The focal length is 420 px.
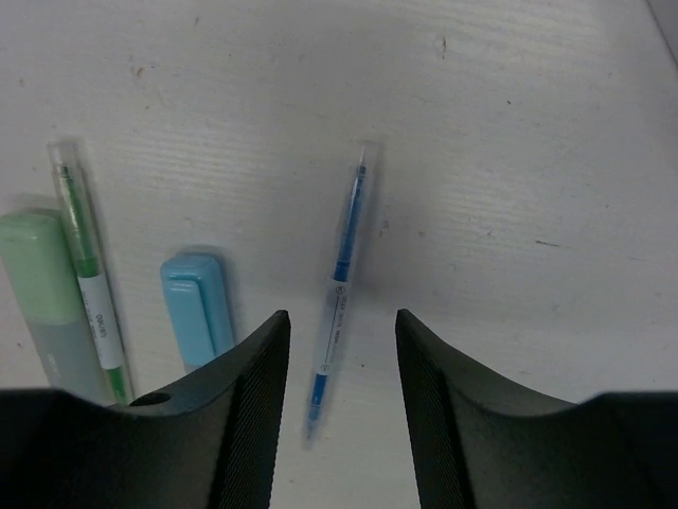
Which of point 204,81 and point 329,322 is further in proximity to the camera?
point 329,322

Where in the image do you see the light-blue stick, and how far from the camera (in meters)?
[196, 313], 0.162 meters

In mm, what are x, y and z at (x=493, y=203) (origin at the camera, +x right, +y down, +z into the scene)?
(52, -21, 149)

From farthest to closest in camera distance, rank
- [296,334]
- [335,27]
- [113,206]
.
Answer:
[296,334] > [113,206] > [335,27]

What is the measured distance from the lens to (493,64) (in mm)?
129

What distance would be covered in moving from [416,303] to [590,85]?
9.6cm

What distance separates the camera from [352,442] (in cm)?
21.0

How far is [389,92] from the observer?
13.5 centimetres

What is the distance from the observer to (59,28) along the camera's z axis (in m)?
0.133

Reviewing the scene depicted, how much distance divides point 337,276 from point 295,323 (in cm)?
3.1

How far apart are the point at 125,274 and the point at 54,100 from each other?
0.069m

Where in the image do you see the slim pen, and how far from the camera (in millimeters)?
(339, 286), 168 millimeters

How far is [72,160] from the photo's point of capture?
0.153 metres

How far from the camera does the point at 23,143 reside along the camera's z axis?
0.497ft

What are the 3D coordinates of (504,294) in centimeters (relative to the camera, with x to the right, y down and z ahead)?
(6.3, 1.3, 16.6)

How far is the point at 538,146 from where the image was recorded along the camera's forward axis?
5.50 inches

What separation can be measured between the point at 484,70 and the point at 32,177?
16.8cm

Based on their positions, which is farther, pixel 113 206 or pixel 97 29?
pixel 113 206

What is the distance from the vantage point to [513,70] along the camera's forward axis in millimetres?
130
